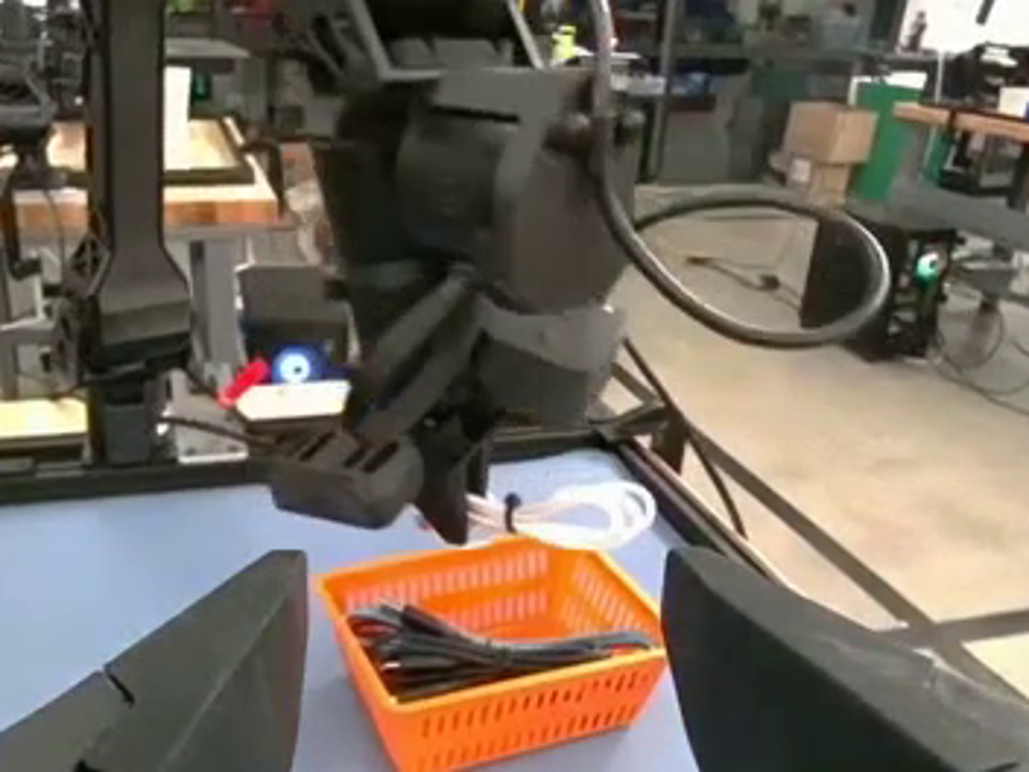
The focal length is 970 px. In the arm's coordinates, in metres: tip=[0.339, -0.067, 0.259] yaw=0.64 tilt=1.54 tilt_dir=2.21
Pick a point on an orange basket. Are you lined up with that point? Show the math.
Orange basket: pixel (518, 589)
Going straight down, the gripper lands: below the image
Gap right in the image: about 0.052 m
Gap up in the image: about 0.359 m
Image right, in the arm's axes = (cos(yaw), sin(yaw)) = (cos(0.64), sin(0.64)) = (0.802, 0.597)
Image up, in the arm's axes = (-sin(yaw), cos(yaw)) = (-0.597, 0.802)
Move = gap right * image right + gap up * image up = 0.052 * (0.802, 0.597) + 0.359 * (-0.597, 0.802) = (-0.173, 0.319) m
Goal = tip + move = (0.339, -0.067) + (-0.173, 0.319) = (0.166, 0.252) m
Length of the move = sqrt((-0.173)^2 + 0.319^2) = 0.363 m
Lined up (within 0.02 m)? 0.363 >= 0.02, so no
